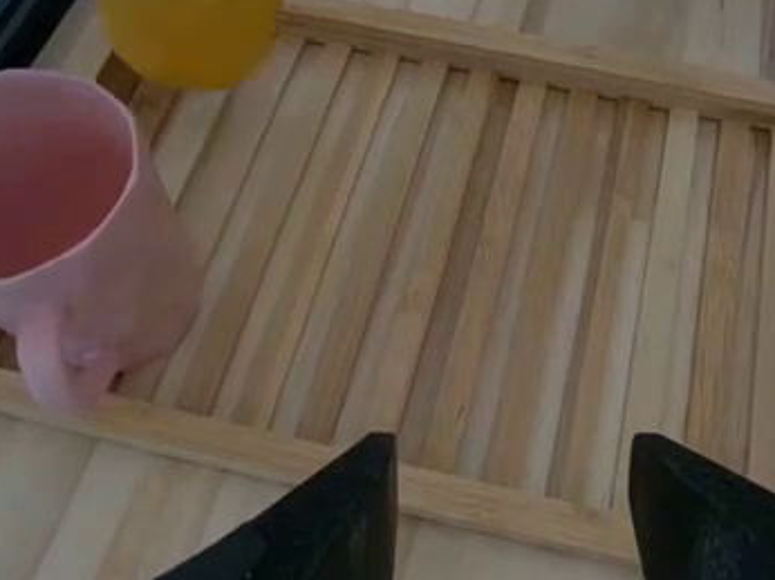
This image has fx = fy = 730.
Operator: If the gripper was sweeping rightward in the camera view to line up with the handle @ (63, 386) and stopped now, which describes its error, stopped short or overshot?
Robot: overshot
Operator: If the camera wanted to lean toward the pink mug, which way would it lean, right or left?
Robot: left
